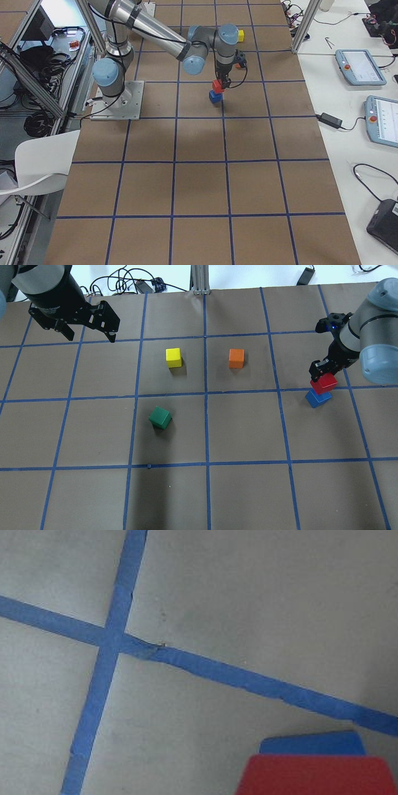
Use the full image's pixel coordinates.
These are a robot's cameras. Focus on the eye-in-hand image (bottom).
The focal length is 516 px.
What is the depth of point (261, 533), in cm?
24.0
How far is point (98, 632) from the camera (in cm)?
25.0
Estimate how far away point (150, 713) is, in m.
0.254
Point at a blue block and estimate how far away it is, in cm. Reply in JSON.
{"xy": [308, 743], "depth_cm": 24.3}
